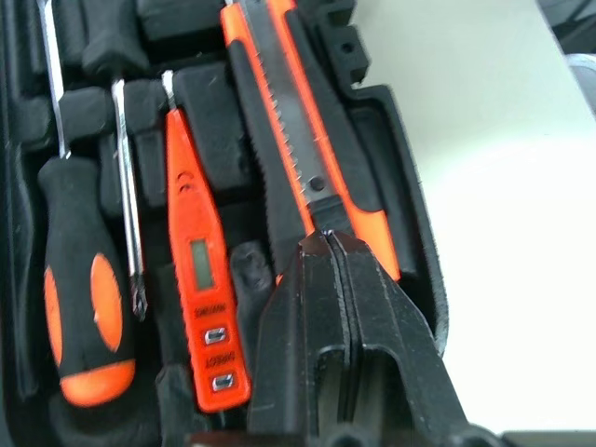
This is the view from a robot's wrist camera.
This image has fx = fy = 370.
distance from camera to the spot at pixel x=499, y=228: 14.7 centimetres.
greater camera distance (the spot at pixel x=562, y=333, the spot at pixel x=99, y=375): The spot at pixel x=562, y=333.
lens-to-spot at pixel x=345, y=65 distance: 13.6 centimetres.
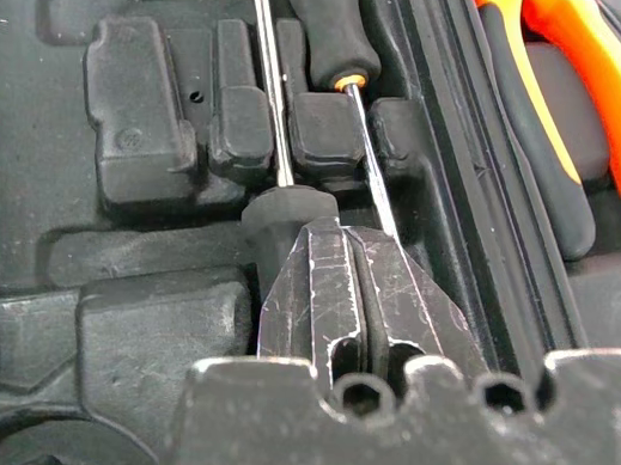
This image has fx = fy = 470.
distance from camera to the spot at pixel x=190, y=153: 11.1 centimetres.
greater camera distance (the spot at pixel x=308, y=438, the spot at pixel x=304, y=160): The spot at pixel x=304, y=160.
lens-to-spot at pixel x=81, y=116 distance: 12.6 centimetres.
